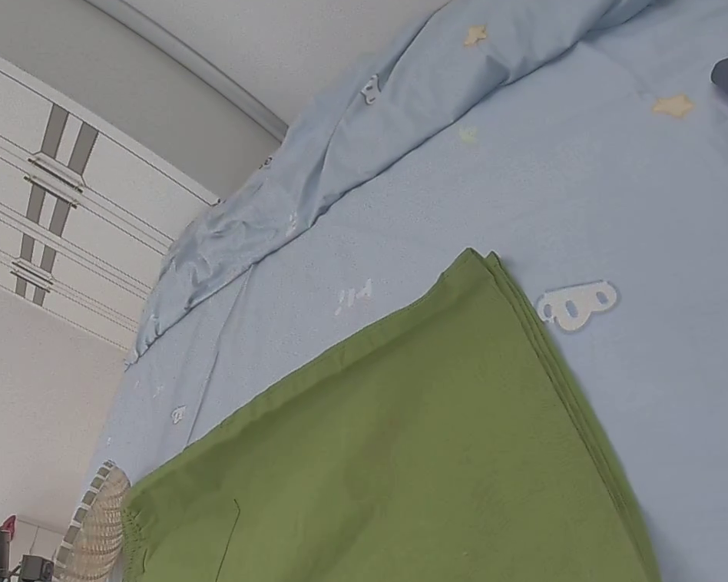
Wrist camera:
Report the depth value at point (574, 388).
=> Approximately 7.8 in
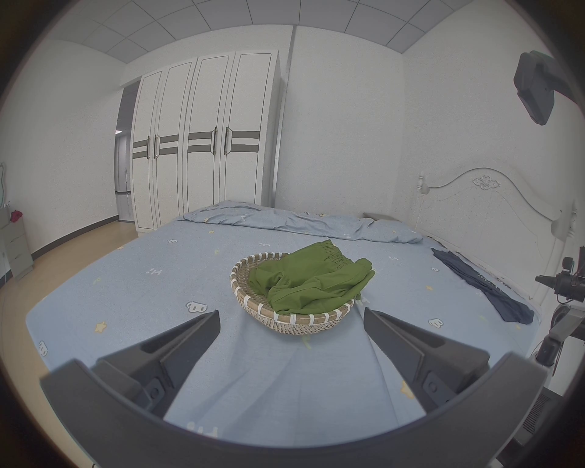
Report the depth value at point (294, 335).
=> Approximately 10.9 in
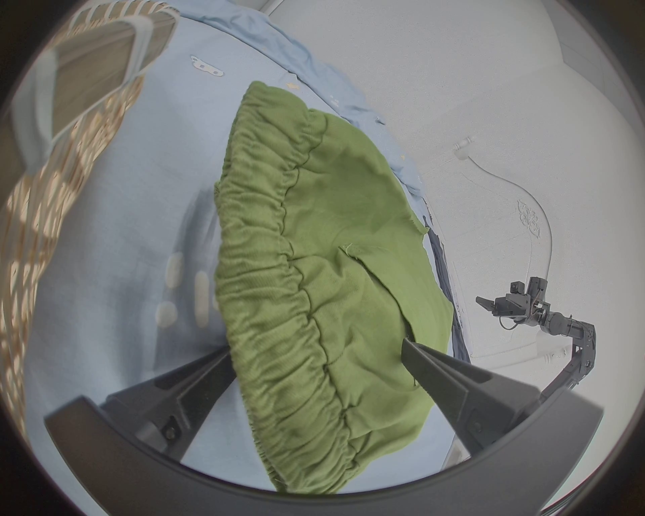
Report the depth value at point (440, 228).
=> Approximately 37.3 in
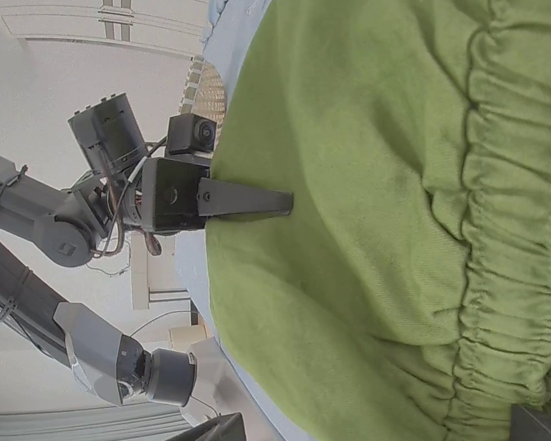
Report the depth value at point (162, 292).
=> Approximately 135.8 in
